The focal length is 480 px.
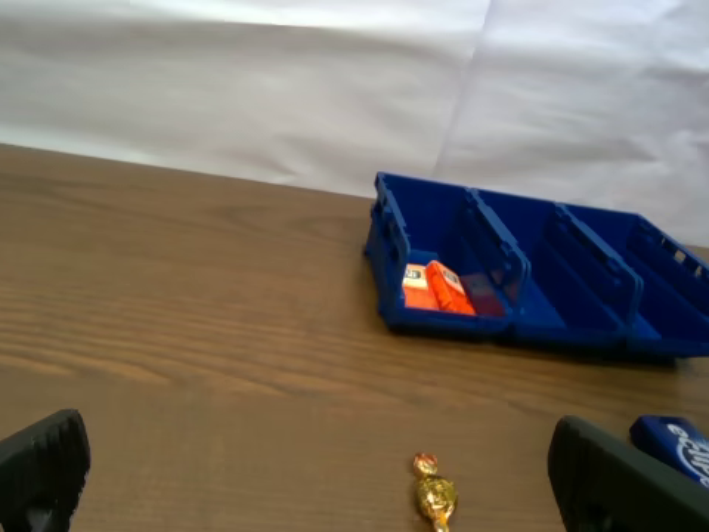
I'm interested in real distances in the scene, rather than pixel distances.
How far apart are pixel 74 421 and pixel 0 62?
0.586 m

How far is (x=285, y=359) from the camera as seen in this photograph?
1.149 ft

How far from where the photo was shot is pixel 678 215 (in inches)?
27.48

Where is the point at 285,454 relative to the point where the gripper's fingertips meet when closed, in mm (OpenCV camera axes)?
(-33, 77, 188)

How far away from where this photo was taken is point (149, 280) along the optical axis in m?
0.390

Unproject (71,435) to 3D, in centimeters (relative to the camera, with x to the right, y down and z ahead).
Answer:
(-5.6, 3.4, 9.0)

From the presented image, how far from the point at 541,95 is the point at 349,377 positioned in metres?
0.426

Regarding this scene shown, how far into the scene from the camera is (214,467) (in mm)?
265

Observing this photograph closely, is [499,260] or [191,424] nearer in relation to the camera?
[191,424]

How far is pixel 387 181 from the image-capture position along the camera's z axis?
0.484 m

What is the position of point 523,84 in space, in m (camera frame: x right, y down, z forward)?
(0.193, -0.209, 0.573)

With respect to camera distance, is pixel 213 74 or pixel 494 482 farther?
pixel 213 74

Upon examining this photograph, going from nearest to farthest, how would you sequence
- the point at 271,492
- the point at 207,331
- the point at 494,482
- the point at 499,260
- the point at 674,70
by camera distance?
the point at 271,492, the point at 494,482, the point at 207,331, the point at 499,260, the point at 674,70

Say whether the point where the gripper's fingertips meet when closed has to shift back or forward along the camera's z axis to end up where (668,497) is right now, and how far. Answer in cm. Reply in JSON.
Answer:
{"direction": "back", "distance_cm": 2.9}

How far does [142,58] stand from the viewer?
509 millimetres

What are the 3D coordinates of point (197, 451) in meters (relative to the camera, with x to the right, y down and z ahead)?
(-0.092, 0.108, 0.270)

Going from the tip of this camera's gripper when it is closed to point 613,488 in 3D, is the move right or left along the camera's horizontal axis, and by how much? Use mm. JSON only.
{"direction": "right", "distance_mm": 48}

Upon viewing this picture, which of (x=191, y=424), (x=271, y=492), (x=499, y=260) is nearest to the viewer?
(x=271, y=492)

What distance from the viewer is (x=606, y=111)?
0.603 meters

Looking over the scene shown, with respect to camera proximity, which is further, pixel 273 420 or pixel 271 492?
pixel 273 420

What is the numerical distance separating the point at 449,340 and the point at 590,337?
116 millimetres

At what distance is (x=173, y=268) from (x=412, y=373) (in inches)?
8.80

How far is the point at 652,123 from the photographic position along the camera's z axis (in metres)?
0.620

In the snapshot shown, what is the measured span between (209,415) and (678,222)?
27.34 inches

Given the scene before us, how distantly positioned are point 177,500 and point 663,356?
434 millimetres

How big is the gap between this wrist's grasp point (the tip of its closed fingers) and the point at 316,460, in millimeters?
207

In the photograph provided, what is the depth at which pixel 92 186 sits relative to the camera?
1.639ft
